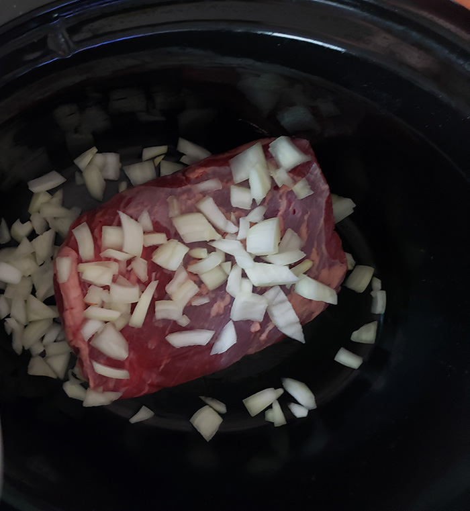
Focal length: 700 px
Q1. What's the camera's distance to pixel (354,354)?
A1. 431 millimetres

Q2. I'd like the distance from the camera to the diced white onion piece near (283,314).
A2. 382 millimetres

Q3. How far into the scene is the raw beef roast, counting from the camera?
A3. 365 millimetres

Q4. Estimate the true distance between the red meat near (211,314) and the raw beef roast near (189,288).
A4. 20 millimetres

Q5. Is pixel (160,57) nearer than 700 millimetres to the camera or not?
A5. Yep

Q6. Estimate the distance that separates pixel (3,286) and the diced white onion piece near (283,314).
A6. 156 millimetres

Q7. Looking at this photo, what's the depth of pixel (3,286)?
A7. 387 millimetres

